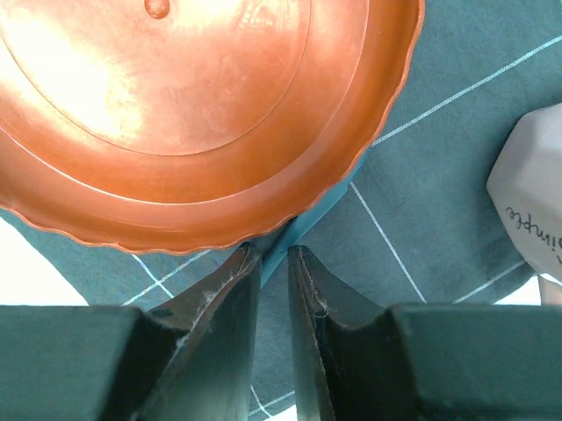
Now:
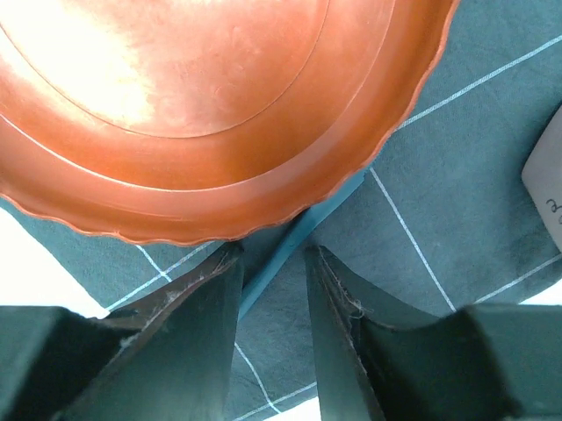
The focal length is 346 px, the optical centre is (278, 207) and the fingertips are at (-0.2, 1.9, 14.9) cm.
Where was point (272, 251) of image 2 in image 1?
[264, 258]
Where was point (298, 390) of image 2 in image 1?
[287, 394]
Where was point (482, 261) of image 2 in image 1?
[456, 266]
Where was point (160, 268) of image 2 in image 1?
[155, 278]
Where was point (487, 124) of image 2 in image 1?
[453, 140]
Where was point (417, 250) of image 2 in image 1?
[395, 256]
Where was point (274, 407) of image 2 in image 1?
[265, 411]
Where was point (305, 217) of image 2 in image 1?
[292, 227]
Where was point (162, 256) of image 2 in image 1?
[157, 266]
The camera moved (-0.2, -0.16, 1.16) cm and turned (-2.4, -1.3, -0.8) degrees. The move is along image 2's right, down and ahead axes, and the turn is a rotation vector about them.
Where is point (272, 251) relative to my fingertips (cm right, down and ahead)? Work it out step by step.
Match in image 1: (264, 258)
Lens distortion: small
Corrected for the turn = (264, 258) rotated by (2.4, 1.3, 0.8) degrees = (271, 243)
Disparity in y = 243 - 251 = -8 px, too small to triangulate
Depth by eye ~ 14.7 cm
Right of the camera = (x - centre x) * depth / focal length = (272 - 278) * 14.7 / 346 = -0.3 cm
Down from the camera = (y - centre y) * depth / focal length = (251 - 207) * 14.7 / 346 = 1.9 cm
From the fingertips = (right, down, depth) - fingertips = (-0.3, 1.9, 14.7) - (-0.2, 1.9, 14.9) = (-0.1, 0.0, -0.2) cm
Between the fingers? yes
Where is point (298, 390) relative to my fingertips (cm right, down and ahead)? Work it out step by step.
Match in image 1: (287, 394)
Lens distortion: small
Corrected for the turn = (287, 394) rotated by (2.4, 1.3, 0.8) degrees = (292, 376)
Disparity in y = 376 - 390 = -14 px
Pixels from centre = 376 - 207 = 169 px
Depth = (focal length * move down - pixels from centre * move ahead) / disparity = (346 * (-0.16) - 169 * 1.16) / (-14) = (-55.36 - 196.04) / (-14) = -251.4 / (-14) = 18.0 cm
Right of the camera = (x - centre x) * depth / focal length = (298 - 278) * 18.0 / 346 = 1.0 cm
Down from the camera = (y - centre y) * depth / focal length = (390 - 207) * 18.0 / 346 = 9.5 cm
From the fingertips = (right, down, depth) - fingertips = (1.0, 9.5, 18.0) - (-0.2, 1.9, 14.9) = (1.2, 7.6, 3.1) cm
Between the fingers? no
